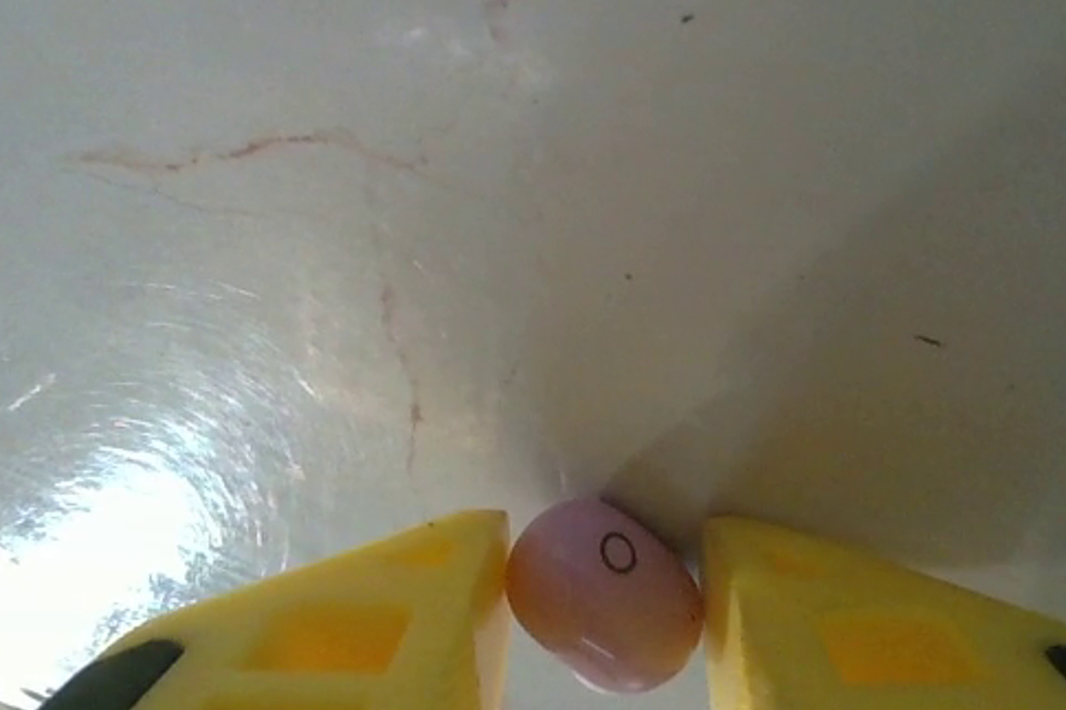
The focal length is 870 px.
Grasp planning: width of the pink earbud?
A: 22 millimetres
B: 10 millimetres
A
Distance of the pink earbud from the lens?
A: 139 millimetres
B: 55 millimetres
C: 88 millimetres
C
